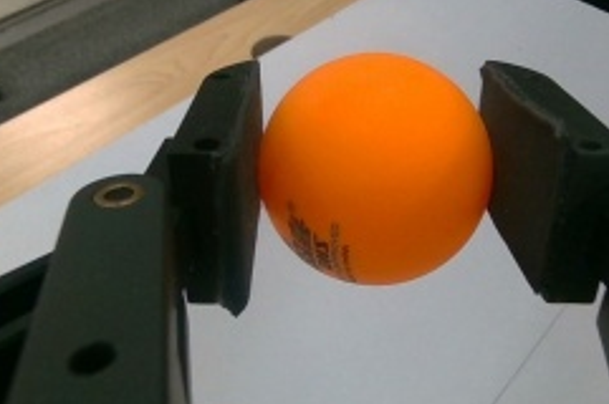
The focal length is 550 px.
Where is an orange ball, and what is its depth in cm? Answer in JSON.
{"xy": [375, 157], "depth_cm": 9.7}
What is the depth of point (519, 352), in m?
0.298
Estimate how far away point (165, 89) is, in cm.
47.2
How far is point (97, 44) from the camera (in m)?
1.584
